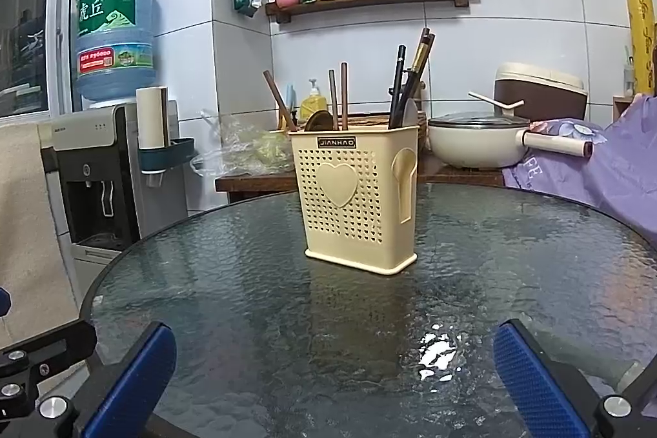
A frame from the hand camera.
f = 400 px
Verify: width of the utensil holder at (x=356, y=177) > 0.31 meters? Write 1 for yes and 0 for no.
0
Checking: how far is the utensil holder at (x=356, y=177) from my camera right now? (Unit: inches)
About 16.5 inches.
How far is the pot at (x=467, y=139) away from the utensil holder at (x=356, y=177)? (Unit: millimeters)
Straight line: 603 millimeters.
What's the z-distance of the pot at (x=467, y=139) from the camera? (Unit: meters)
Its depth is about 0.921 meters.
